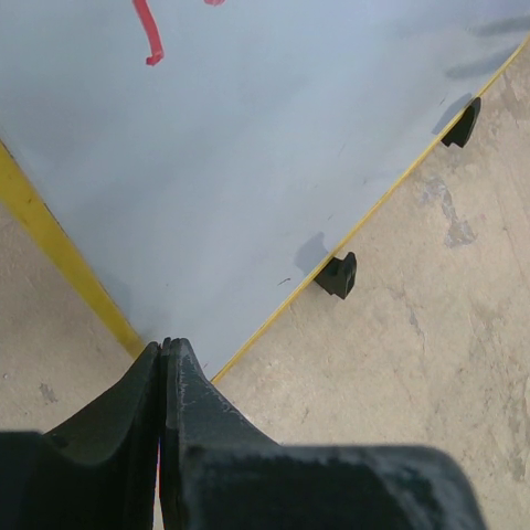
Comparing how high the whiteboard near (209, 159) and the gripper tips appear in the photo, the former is higher.
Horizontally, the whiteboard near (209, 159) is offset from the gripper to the right.
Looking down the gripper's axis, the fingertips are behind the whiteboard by 1.9 cm.
